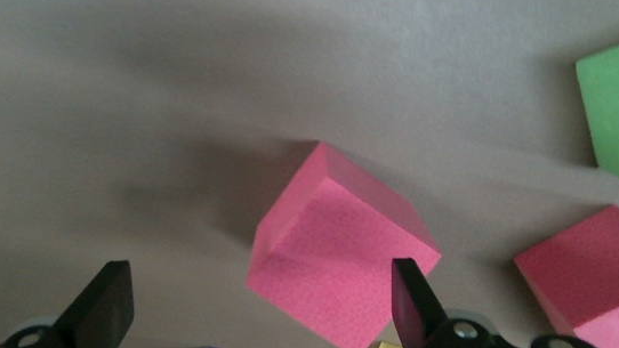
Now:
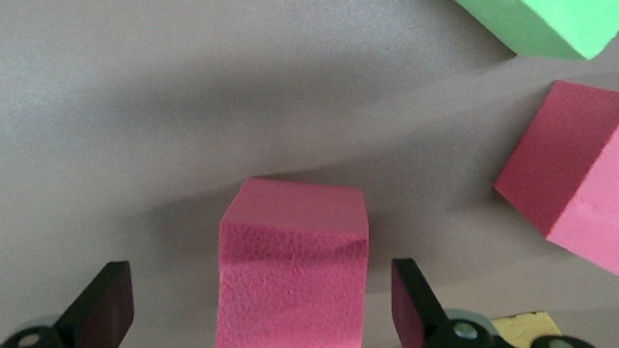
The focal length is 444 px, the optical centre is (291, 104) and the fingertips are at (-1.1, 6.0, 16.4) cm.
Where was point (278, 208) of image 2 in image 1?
[361, 187]
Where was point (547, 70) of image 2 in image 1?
[616, 190]
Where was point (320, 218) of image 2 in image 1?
[396, 215]
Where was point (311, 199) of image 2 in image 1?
[380, 192]
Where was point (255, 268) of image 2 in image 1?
[330, 231]
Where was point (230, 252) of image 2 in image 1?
[318, 207]
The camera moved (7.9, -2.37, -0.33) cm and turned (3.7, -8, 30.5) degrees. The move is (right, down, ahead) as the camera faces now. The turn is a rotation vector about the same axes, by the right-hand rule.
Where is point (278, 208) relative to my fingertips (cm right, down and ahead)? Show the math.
In image 1: (361, 187)
Lens distortion: small
With the camera's turn undone = (361, 187) rotated by (-3.7, 8, -30.5) degrees = (467, 153)
Disparity in x = 467 - 278 = 189 px
Pixels from centre = 467 - 291 = 176 px
Depth = (focal length * move right - pixels from centre * move ahead) / disparity = (444 * 7.9 - 176 * (-0.33)) / 189 = (3507.6 - (-58.08)) / 189 = 3565.68 / 189 = 18.9 cm
Right of the camera = (x - centre x) * depth / focal length = (278 - 291) * 18.9 / 444 = -0.6 cm
Down from the camera = (y - centre y) * depth / focal length = (208 - 104) * 18.9 / 444 = 4.4 cm
From the fingertips = (right, down, depth) - fingertips = (-0.6, 4.4, 18.9) - (-1.1, 6.0, 16.4) = (0.5, -1.6, 2.5) cm
Is that point where the fingertips would close? no
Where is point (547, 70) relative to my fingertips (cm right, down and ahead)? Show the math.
In image 1: (616, 190)
Lens distortion: small
With the camera's turn undone = (616, 190) rotated by (-3.7, 8, -30.5) degrees = (728, 13)
Disparity in x = 728 - 547 = 181 px
Pixels from centre = 728 - 291 = 437 px
Depth = (focal length * move right - pixels from centre * move ahead) / disparity = (444 * 7.9 - 437 * (-0.33)) / 181 = (3507.6 - (-144.21)) / 181 = 3651.81 / 181 = 20.2 cm
Right of the camera ≈ 11.8 cm
Down from the camera ≈ -1.6 cm
From the fingertips = (right, down, depth) - fingertips = (11.8, -1.6, 20.2) - (-1.1, 6.0, 16.4) = (12.9, -7.6, 3.8) cm
Is that point where the fingertips would close? no
